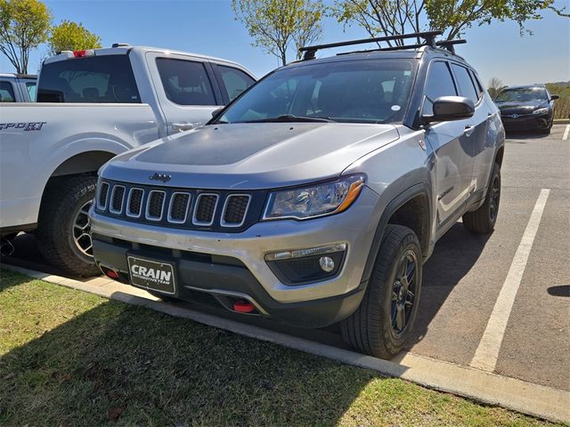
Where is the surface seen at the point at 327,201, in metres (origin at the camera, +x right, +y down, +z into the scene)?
(0.20, -0.06, 2.17)

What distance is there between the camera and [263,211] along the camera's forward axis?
2.16 m

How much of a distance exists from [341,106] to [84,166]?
2461 millimetres

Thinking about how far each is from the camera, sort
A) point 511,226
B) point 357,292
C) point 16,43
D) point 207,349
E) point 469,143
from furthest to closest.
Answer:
point 16,43 > point 511,226 > point 469,143 > point 207,349 > point 357,292

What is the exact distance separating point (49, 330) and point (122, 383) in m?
0.95

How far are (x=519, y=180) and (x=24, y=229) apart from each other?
305 inches

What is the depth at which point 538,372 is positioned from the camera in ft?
8.68

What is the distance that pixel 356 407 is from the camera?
226 centimetres

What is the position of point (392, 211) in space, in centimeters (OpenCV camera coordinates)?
(56, -1, 244)

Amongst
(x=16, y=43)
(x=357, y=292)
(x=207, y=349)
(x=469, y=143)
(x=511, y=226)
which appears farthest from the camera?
(x=16, y=43)

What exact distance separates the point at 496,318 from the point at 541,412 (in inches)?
47.3

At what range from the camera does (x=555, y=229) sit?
5.26 metres

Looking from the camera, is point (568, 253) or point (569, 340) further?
point (568, 253)

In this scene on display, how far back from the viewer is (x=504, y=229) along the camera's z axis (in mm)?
5414

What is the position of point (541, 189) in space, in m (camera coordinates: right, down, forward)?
(4.02, -0.37, 7.31)

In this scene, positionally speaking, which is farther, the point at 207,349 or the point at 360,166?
the point at 207,349

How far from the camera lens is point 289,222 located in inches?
83.7

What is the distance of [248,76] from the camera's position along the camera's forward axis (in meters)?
5.97

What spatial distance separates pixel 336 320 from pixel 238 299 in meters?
0.49

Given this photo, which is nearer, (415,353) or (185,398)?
(185,398)

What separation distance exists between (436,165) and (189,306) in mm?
2028

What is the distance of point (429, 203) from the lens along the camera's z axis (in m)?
2.98

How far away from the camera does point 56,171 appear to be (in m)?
3.99
